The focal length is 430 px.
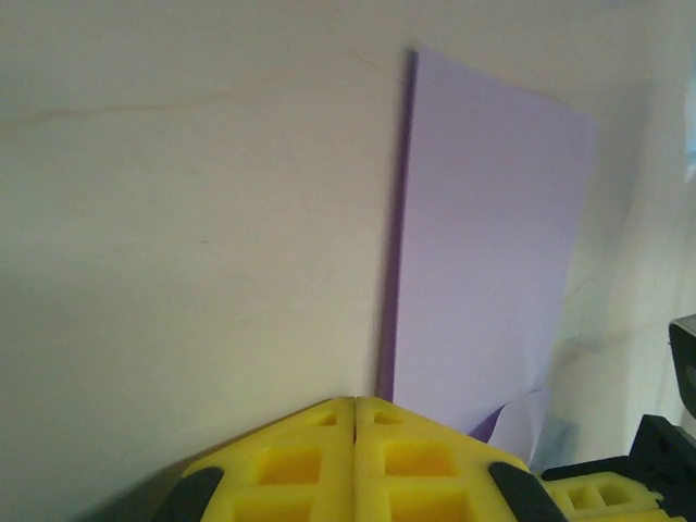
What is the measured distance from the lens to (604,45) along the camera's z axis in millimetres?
152

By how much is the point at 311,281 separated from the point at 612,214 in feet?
0.564

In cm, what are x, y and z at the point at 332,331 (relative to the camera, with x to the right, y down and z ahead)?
(-0.3, 1.4, 8.7)

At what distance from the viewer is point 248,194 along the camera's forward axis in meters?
0.069

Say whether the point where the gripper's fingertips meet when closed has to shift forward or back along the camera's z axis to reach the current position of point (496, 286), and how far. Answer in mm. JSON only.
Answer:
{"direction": "forward", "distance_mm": 37}

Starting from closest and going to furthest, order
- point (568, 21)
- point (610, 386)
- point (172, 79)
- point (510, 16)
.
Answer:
point (172, 79) → point (510, 16) → point (568, 21) → point (610, 386)

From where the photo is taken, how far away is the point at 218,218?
66mm

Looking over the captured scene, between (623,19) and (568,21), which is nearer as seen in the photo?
(568,21)

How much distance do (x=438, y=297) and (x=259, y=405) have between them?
0.054 metres

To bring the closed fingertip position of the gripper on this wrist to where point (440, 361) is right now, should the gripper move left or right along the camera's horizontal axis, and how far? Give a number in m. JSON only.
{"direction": "right", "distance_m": 0.024}

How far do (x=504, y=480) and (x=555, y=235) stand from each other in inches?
4.53

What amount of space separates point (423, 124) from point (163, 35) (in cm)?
5.6

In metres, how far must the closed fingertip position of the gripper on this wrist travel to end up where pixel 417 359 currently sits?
0.024

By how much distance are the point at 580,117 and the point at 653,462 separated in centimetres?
15.0

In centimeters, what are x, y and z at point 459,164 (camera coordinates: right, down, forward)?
(2.7, -2.4, 10.6)

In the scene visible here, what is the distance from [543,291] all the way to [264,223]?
0.121 meters

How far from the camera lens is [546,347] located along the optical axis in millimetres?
168

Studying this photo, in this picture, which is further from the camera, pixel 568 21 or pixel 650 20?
pixel 650 20

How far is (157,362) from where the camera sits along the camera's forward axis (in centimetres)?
6.4

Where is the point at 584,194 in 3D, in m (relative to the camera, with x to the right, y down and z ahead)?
(0.092, -0.026, 0.165)

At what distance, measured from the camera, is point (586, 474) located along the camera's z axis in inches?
6.61

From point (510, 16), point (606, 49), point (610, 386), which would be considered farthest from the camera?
point (610, 386)

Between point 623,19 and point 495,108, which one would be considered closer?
point 495,108

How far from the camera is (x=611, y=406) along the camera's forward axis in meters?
0.262

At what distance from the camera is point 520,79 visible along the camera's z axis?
4.63 inches

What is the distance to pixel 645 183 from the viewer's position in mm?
219

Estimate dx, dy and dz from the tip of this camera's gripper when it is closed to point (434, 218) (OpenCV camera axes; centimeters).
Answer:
(1.9, -4.5, 1.0)
